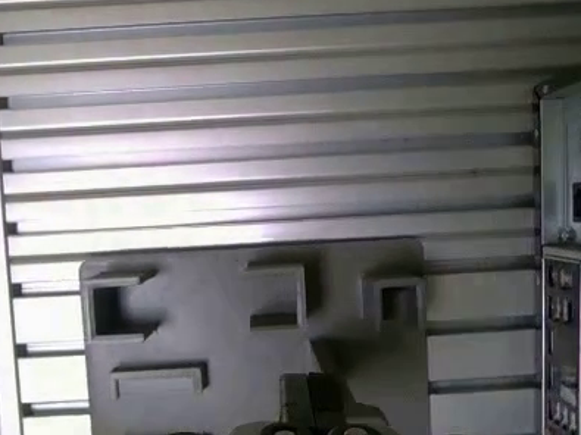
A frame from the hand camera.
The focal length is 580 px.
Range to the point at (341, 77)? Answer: Looks like 0.37 m.
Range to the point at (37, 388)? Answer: Looks like 0.37 m.
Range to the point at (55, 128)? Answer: Looks like 0.36 m.
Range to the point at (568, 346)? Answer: Looks like 0.34 m.
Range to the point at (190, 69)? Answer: Looks like 0.37 m.
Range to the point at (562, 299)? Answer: Looks like 0.35 m.
